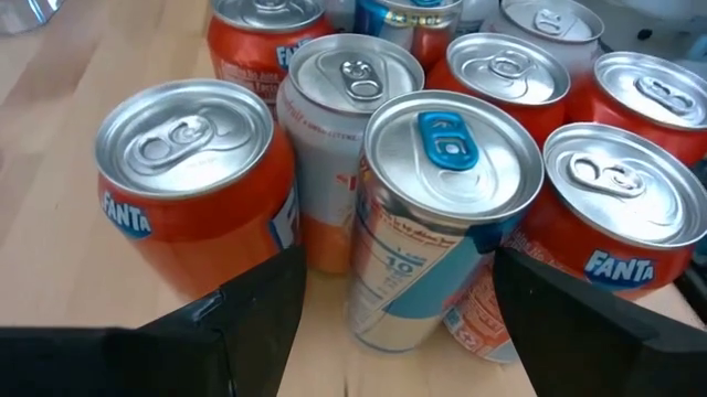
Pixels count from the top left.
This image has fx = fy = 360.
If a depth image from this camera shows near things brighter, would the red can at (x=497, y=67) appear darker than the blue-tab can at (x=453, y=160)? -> yes
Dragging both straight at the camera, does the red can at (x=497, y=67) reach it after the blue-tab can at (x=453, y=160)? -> yes
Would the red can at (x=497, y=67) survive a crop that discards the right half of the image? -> no
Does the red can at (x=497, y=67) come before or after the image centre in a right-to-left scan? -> before
